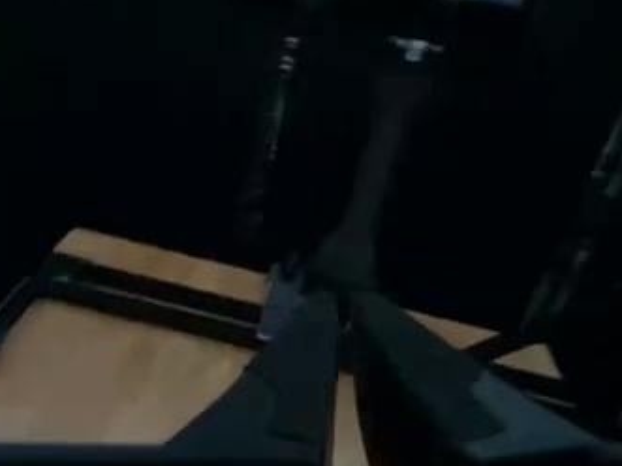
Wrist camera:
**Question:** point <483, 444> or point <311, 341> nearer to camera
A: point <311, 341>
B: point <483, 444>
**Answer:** B

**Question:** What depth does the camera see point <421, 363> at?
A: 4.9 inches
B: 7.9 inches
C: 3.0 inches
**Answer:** C

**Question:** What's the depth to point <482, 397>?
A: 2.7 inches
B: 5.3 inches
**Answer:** A

